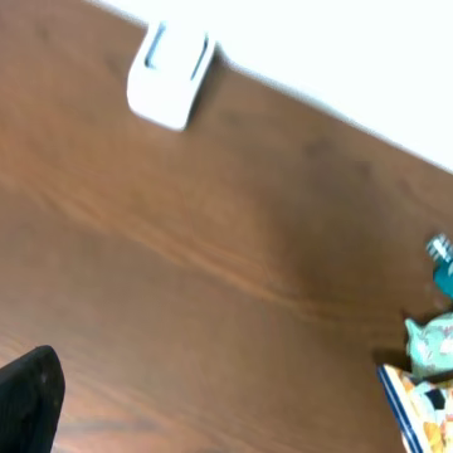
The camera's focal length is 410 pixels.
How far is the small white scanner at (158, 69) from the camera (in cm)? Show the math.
True size ≈ 9.3 cm
Edge pixels: (135, 60), (200, 85)
Size in the image = √((200 − 135)² + (85 − 60)²) = 70 px
Depth = focal length × true size / size in the image = 410 × 9.3 / 70 = 54.5 cm
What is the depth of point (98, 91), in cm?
58.7
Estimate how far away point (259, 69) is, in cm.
65.9
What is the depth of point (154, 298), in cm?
49.8
